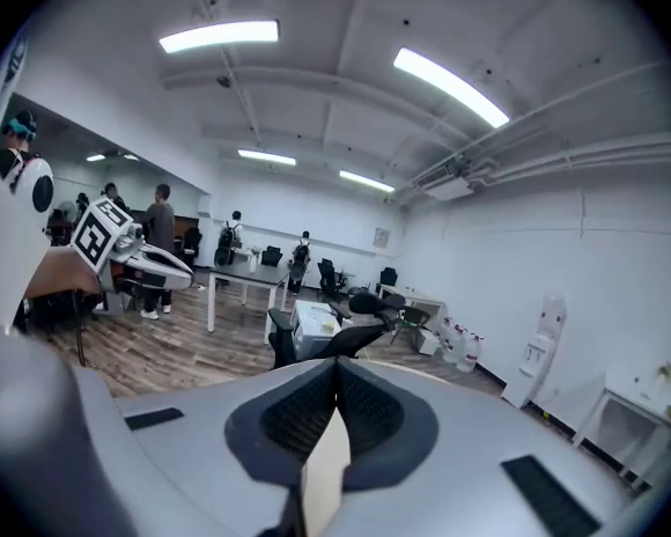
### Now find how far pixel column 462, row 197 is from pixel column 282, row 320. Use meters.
About 3.83m apart.

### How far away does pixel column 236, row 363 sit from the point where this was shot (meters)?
Around 1.39m.

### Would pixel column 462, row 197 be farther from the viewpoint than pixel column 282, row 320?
yes

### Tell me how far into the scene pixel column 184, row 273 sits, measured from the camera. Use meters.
I'd say 0.23m.

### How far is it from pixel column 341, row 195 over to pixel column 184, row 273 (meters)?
Estimated: 4.74m.

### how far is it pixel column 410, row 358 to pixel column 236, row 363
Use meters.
The distance is about 2.15m.

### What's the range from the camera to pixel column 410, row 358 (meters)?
The camera is 2.17m from pixel column 410, row 358.

